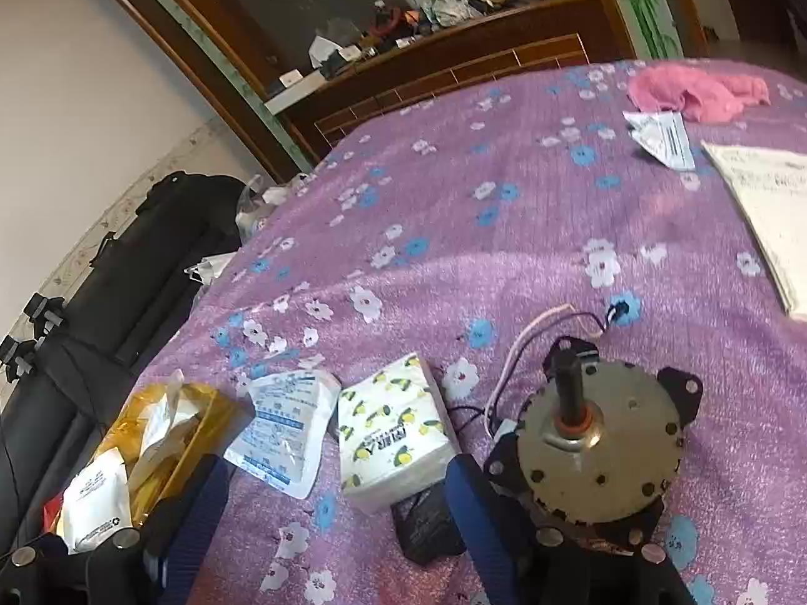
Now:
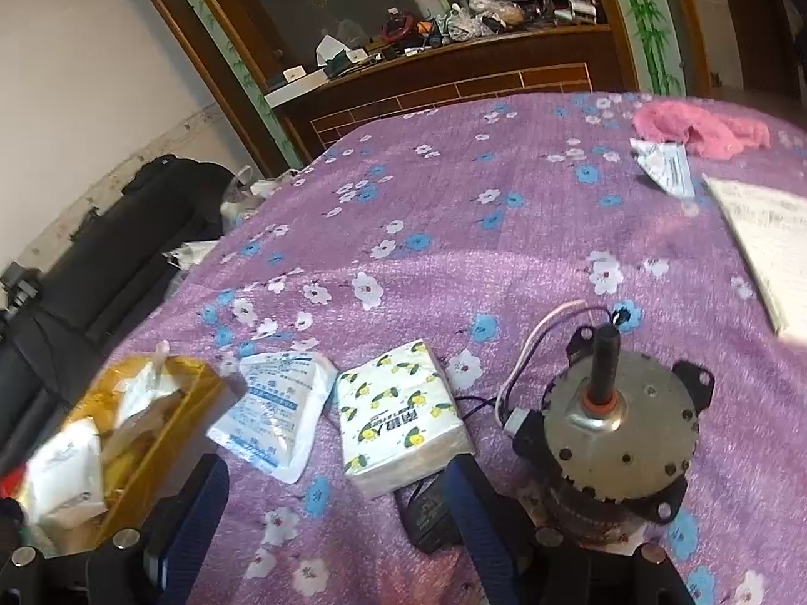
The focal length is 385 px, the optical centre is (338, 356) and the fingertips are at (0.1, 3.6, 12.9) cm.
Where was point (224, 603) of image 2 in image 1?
out of view
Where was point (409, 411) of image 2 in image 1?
[399, 430]
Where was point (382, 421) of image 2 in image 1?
[375, 440]
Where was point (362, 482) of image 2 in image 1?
[359, 499]
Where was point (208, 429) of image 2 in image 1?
[224, 452]
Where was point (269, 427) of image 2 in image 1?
[278, 447]
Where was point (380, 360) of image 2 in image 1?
[376, 377]
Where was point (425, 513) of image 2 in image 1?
[418, 527]
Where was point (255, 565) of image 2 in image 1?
[269, 578]
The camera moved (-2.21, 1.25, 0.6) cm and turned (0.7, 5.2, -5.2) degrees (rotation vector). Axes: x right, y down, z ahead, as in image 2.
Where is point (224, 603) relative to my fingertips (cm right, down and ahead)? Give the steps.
Match in image 1: out of view, so can't triangulate
Depth by eye ~ 16.5 cm
Right of the camera ~ -5.9 cm
Down from the camera ~ 12.9 cm
From the fingertips = (right, down, depth) - fingertips = (-5.9, 12.9, 16.5) - (0.1, 3.6, 12.9) = (-6.0, 9.3, 3.6) cm
Between the fingers? no
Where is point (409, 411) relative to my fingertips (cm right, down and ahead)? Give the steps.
Match in image 1: (399, 430)
Lens distortion: small
Corrected for the turn = (399, 430) rotated by (-0.7, -5.2, 5.2) degrees = (357, 438)
Shift in x = 357 - 409 = -52 px
Pixels from centre = 357 - 338 = 19 px
Depth = (focal length * move right - pixels from centre * move ahead) / shift = (385 * (-2.21) - 19 * 0.6) / (-52) = (-850.85 - 11.4) / (-52) = -862.25 / (-52) = 16.6 cm
Right of the camera = (x - centre x) * depth / focal length = (409 - 338) * 16.6 / 385 = 3.1 cm
Down from the camera = (y - centre y) * depth / focal length = (411 - 356) * 16.6 / 385 = 2.4 cm
From the fingertips = (right, down, depth) - fingertips = (3.1, 2.4, 16.6) - (0.1, 3.6, 12.9) = (3.0, -1.2, 3.7) cm
Between the fingers? no
